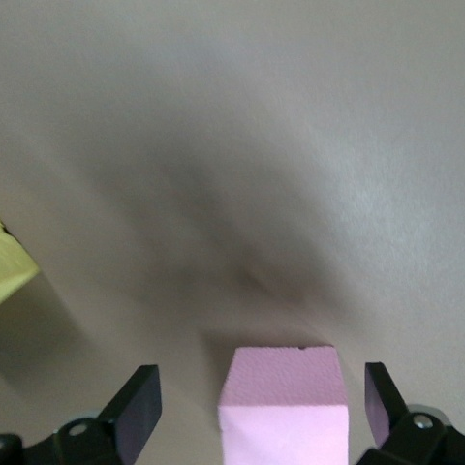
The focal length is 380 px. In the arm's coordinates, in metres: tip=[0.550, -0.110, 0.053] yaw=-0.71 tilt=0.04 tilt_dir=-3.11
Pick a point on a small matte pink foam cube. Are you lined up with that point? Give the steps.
Small matte pink foam cube: pixel (282, 406)
Going straight down, the gripper lands at: (271, 322)
Gap right in the image ≈ 0.009 m
Gap up in the image ≈ -0.016 m
Image right, in the arm's axes = (cos(yaw), sin(yaw)) = (cos(-0.71), sin(-0.71)) = (0.758, -0.652)
Image up, in the arm's axes = (-sin(yaw), cos(yaw)) = (0.652, 0.758)
Move = gap right * image right + gap up * image up = 0.009 * (0.758, -0.652) + (-0.016) * (0.652, 0.758) = (-0.004, -0.018) m
Target = tip + move = (0.550, -0.110) + (-0.004, -0.018) = (0.546, -0.128) m
Distance to move = sqrt((-0.004)^2 + (-0.018)^2) = 0.018 m
Lined up (within 0.02 m)? 0.018 < 0.02, so yes
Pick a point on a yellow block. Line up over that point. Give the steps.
Yellow block: pixel (5, 266)
Going straight down, the gripper lands at: (271, 322)
Gap right in the image ≈ -0.142 m
Gap up in the image ≈ 0.038 m
Image right, in the arm's axes = (cos(yaw), sin(yaw)) = (cos(-0.71), sin(-0.71)) = (0.758, -0.652)
Image up, in the arm's axes = (-sin(yaw), cos(yaw)) = (0.652, 0.758)
Move = gap right * image right + gap up * image up = -0.142 * (0.758, -0.652) + 0.038 * (0.652, 0.758) = (-0.083, 0.121) m
Target = tip + move = (0.550, -0.110) + (-0.083, 0.121) = (0.467, 0.011) m
Distance to move = sqrt((-0.083)^2 + 0.121^2) = 0.147 m
Lined up to begin with (within 0.02 m)? 0.147 >= 0.02, so no
